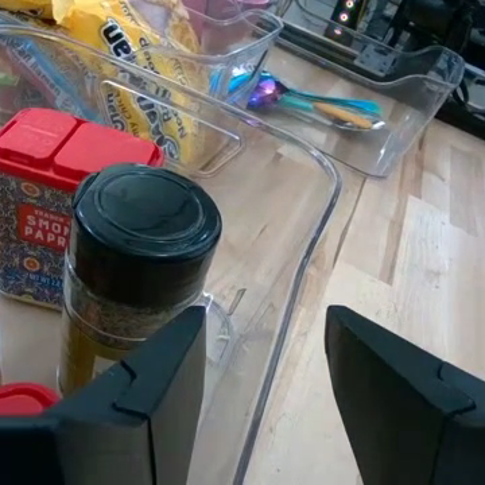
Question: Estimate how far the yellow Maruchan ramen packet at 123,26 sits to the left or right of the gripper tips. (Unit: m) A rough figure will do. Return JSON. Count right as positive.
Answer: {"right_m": -0.08}

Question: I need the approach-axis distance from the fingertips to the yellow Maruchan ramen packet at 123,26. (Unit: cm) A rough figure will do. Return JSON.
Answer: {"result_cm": 20}

